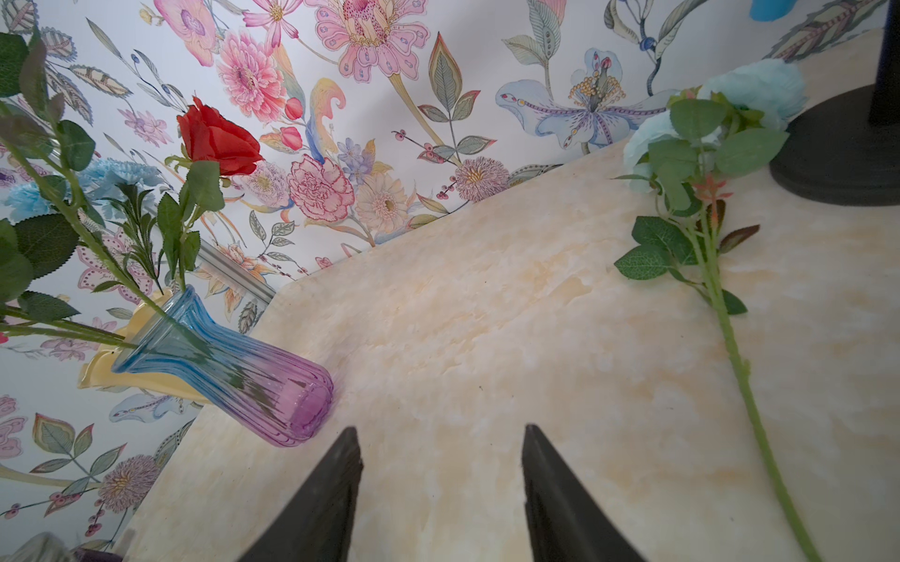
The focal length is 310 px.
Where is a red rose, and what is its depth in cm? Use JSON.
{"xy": [217, 141], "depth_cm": 28.2}
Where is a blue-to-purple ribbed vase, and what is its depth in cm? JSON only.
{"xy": [273, 389], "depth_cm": 39.2}
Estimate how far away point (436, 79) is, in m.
0.416
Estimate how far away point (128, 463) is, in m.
0.656
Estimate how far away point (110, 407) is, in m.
0.655
